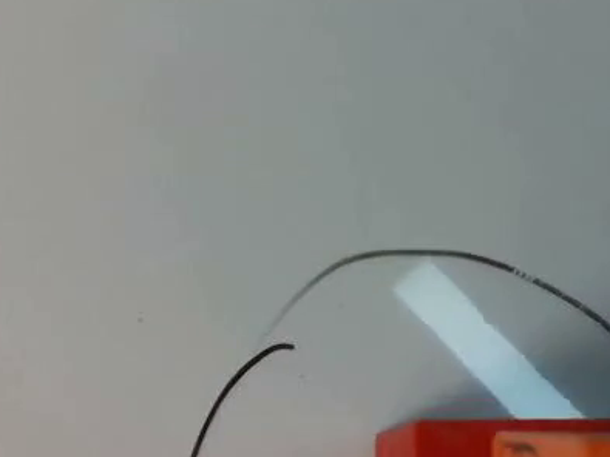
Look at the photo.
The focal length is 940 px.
- In this picture, how far from the camera is the circle located at (x=388, y=257)? Use centimetres.
- Roughly 22.9 centimeters from the viewpoint.
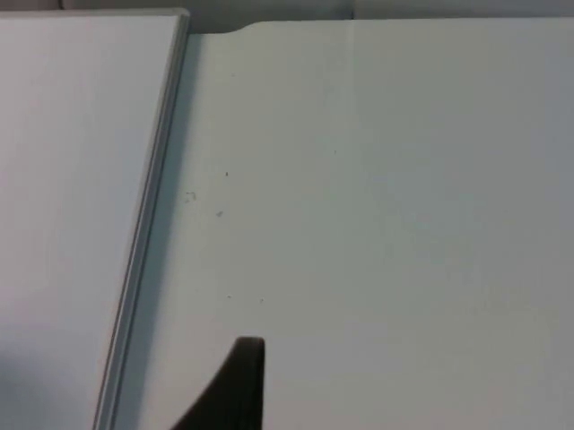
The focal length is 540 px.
- In this picture, how far from the camera is the white table located at (x=387, y=205)? Use centimetres.
- Roughly 50.9 centimeters from the viewpoint.
